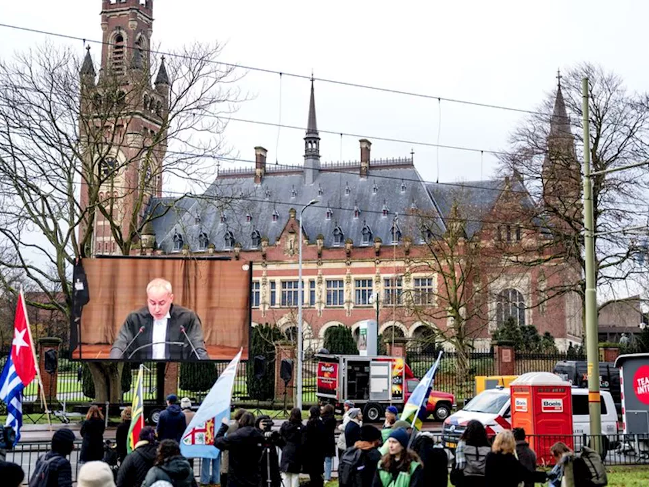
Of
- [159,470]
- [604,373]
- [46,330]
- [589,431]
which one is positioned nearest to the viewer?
[159,470]

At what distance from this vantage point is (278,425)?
30.0 m

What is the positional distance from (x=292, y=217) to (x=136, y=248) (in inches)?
725

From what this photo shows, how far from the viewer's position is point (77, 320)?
2869cm

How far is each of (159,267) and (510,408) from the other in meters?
13.1

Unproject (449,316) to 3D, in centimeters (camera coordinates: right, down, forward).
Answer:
(698, 405, 4957)

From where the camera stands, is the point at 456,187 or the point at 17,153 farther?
the point at 456,187

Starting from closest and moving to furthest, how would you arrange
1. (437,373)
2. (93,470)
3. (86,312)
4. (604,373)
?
(93,470) < (86,312) < (604,373) < (437,373)

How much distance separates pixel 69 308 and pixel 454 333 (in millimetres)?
29416

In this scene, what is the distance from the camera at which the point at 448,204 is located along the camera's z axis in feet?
231

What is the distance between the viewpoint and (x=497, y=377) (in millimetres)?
34749

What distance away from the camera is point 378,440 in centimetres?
928

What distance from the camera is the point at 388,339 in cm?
6167

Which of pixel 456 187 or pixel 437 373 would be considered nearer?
pixel 437 373

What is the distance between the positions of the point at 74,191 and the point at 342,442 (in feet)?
62.4

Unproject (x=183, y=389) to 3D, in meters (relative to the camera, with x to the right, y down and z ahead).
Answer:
(-6.99, 7.22, 43.80)

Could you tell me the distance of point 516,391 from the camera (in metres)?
20.8

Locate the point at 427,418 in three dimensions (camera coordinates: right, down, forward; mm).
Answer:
(4280, 7260, 36967)

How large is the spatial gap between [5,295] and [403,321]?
101 feet

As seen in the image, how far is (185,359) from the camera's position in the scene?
28752 millimetres

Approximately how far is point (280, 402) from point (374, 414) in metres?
9.42

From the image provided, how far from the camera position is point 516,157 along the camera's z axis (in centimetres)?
3763

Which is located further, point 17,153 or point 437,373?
point 437,373
